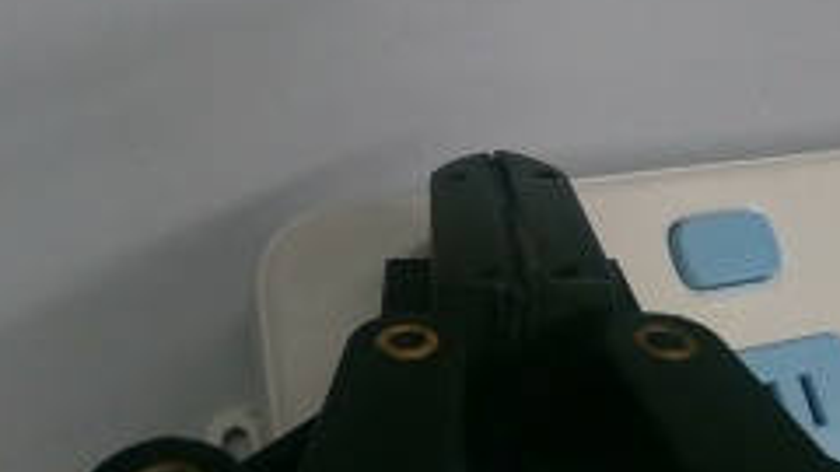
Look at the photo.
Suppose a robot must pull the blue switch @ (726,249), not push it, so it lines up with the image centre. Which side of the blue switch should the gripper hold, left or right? left
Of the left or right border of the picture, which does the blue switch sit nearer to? right
